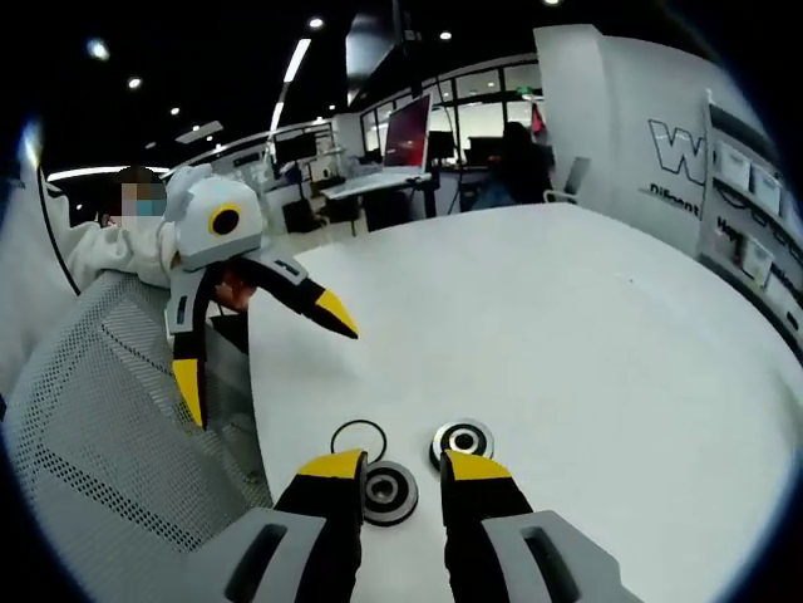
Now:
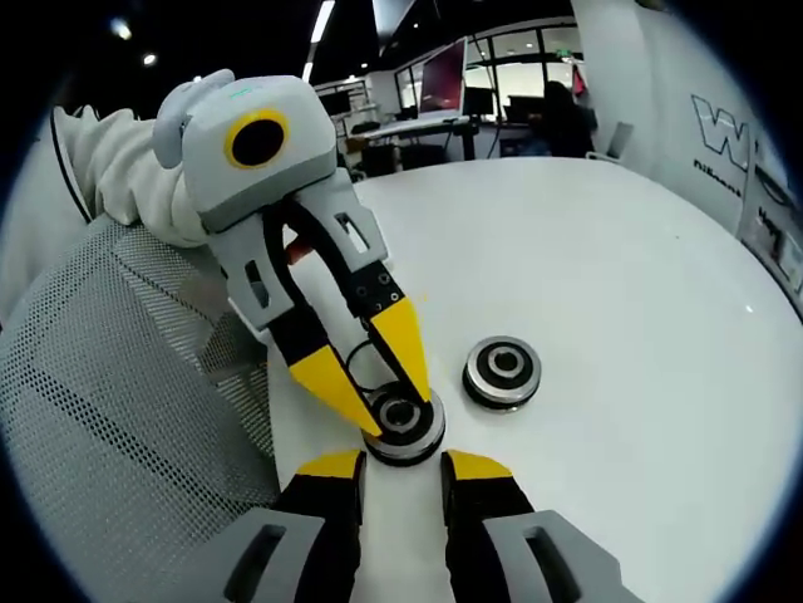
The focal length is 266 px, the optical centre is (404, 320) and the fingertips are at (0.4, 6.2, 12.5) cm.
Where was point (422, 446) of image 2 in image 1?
[401, 513]
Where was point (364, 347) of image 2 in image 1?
[348, 426]
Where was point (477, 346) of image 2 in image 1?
[440, 429]
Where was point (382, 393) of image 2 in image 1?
[367, 472]
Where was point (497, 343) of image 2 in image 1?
[457, 425]
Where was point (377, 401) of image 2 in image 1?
[363, 478]
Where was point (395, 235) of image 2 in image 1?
[360, 312]
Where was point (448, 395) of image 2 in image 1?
[418, 469]
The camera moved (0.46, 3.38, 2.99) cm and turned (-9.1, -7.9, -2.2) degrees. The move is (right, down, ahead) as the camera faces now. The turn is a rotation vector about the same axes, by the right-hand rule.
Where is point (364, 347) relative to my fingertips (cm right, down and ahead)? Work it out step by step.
Same point in image 1: (348, 426)
Lens distortion: too large to triangulate
Depth by eye ≈ 18.1 cm
Right of the camera = (x − centre x) × depth / focal length = (364 − 404) × 18.1 / 266 = -2.7 cm
Down from the camera = (y − centre y) × depth / focal length = (347 − 320) × 18.1 / 266 = 1.8 cm
From the fingertips = (right, down, depth) − fingertips = (-2.7, 1.8, 18.1) − (0.4, 6.2, 12.5) = (-3.1, -4.4, 5.6) cm
Is that point where the fingertips would close? no
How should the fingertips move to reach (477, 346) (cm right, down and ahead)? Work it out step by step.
Same point in image 1: (440, 429)
Lens distortion: too large to triangulate
Depth by eye ≈ 14.7 cm
Right of the camera ≈ 4.2 cm
Down from the camera ≈ 1.5 cm
From the fingertips = (right, down, depth) − fingertips = (4.2, 1.5, 14.7) − (0.4, 6.2, 12.5) = (3.8, -4.7, 2.2) cm
Is that point where the fingertips would close? no
